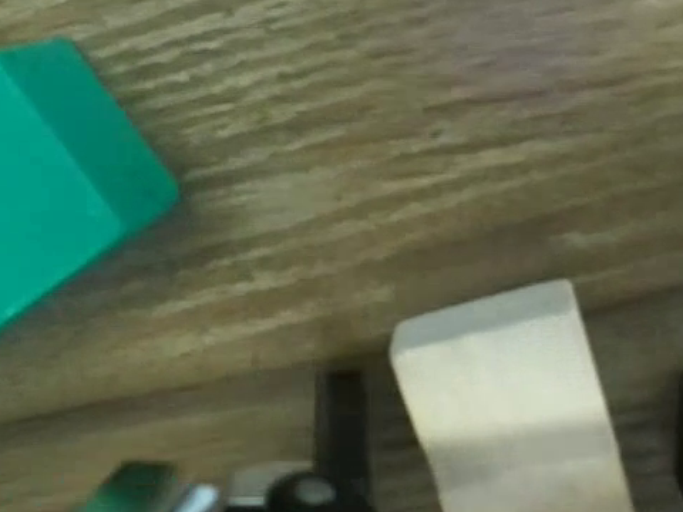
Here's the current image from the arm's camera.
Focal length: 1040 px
Query: The wooden block seen at x=538, y=468 to the spot at x=586, y=253, how far in inches?
Result: 1.3 inches
Query: What is the depth value of the wooden block seen at x=538, y=468 in inches?
Result: 6.2 inches
Query: In this picture, how far from the camera is the spot at x=345, y=324 in inches?
Result: 6.7 inches
Query: From where this photo was taken, how far away is the spot at x=586, y=253 in inches?
Result: 6.4 inches
